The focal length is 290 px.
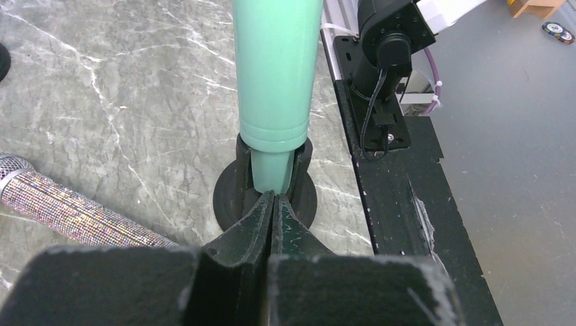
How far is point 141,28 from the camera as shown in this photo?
424 mm

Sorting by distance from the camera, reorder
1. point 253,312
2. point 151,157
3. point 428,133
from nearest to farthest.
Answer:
point 253,312
point 151,157
point 428,133

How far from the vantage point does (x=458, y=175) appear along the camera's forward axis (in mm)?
378

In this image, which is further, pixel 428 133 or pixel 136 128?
pixel 428 133

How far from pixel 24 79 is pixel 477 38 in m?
0.686

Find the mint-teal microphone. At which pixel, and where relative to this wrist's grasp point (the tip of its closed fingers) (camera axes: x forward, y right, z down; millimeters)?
(277, 68), offset (-36, 2, -55)

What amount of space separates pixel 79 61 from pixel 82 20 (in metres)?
0.079

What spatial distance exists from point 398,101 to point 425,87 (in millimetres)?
62

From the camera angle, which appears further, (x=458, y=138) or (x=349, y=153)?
(x=458, y=138)

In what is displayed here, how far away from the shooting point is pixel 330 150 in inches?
14.73

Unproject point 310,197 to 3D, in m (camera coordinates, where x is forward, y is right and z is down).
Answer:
(0.334, 0.026, 0.037)

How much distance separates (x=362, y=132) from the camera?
36.0 centimetres

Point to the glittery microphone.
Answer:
[68, 210]

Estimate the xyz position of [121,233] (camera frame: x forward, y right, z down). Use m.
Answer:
(0.263, -0.149, 0.062)

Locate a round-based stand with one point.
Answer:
(227, 197)

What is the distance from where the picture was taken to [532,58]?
0.502 meters

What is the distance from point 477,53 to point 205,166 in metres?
0.480

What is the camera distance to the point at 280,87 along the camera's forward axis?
0.119 m

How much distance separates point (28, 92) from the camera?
356 mm

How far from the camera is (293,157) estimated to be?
0.504 ft
